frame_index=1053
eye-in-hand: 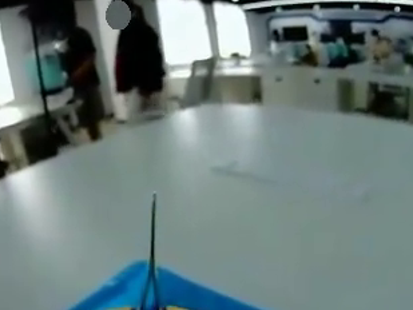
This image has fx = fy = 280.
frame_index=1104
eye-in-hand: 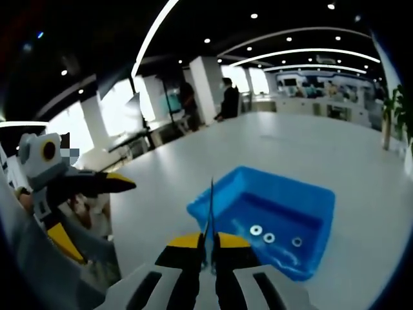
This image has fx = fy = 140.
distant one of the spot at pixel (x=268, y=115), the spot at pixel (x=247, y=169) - The spot at pixel (x=268, y=115)
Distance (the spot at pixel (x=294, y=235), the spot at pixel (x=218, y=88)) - 401 centimeters
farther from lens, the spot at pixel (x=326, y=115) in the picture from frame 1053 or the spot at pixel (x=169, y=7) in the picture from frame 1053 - The spot at pixel (x=169, y=7) in the picture from frame 1053
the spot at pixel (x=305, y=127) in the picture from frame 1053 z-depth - 78 centimeters
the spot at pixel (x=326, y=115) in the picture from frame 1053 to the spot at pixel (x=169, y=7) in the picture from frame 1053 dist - 443 centimeters
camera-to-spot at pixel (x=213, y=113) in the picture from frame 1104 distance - 361 centimeters
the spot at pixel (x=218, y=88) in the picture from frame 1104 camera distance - 344 centimeters
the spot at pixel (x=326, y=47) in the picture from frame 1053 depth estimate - 436 centimeters
